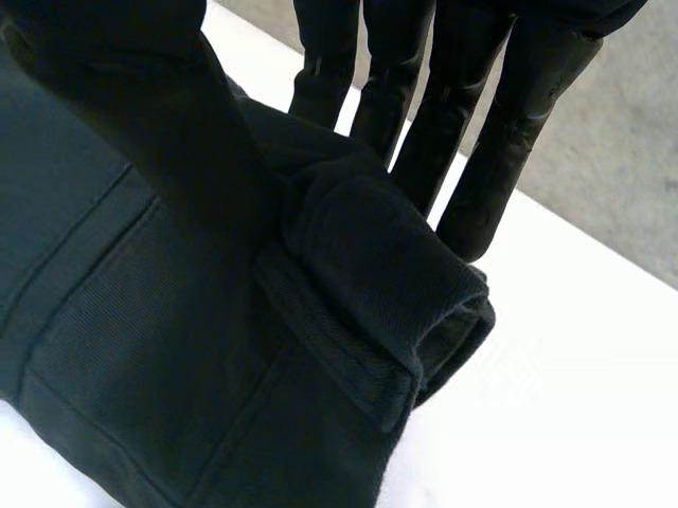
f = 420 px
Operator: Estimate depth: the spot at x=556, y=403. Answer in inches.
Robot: It's about 15.5 in away.
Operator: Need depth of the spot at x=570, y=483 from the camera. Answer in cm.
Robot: 34.6 cm.
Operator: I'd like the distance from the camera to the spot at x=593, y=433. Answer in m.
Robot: 0.380 m from the camera.
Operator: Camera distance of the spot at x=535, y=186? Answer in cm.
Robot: I'd estimate 60.2 cm.
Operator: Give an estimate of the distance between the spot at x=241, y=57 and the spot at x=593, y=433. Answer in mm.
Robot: Roughly 662 mm in a straight line.
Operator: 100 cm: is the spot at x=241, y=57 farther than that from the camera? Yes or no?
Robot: No.
